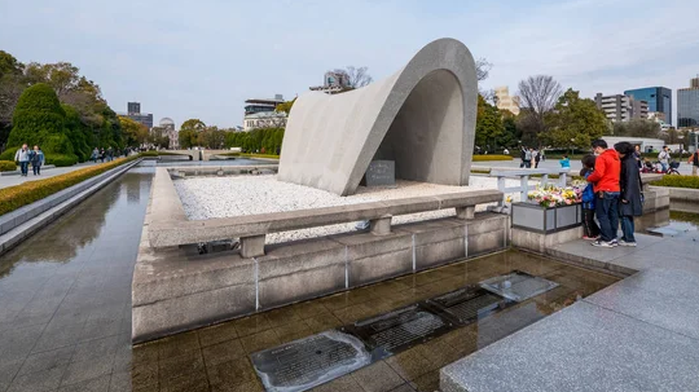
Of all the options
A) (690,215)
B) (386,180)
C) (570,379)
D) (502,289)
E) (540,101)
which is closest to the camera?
(570,379)

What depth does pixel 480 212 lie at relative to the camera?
7.01m

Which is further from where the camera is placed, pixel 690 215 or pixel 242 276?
pixel 690 215

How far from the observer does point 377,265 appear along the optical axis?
507cm

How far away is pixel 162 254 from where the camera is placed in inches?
175

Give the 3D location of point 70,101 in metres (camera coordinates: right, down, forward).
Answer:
(-27.73, -9.42, 38.61)

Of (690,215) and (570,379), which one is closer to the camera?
(570,379)

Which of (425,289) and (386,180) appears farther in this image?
(386,180)

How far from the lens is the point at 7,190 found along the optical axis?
1009 centimetres

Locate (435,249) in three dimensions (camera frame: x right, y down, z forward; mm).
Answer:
(1287, 789, 5625)

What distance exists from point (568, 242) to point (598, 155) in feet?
4.97

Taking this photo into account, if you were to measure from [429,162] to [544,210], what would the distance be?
25.8 ft

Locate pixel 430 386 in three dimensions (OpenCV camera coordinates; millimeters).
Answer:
(611, 1430, 2844)

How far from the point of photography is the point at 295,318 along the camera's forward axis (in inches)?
160

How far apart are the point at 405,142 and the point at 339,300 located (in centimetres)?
1099

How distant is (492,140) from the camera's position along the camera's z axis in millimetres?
52459

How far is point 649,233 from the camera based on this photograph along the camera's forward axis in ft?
24.9

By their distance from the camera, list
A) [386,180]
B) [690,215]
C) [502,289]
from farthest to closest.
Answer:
[386,180]
[690,215]
[502,289]

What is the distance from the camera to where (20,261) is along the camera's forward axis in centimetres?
645

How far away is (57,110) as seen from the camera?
29283 mm

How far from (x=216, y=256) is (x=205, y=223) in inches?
17.8

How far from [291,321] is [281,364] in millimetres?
810

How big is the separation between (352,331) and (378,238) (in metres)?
1.62
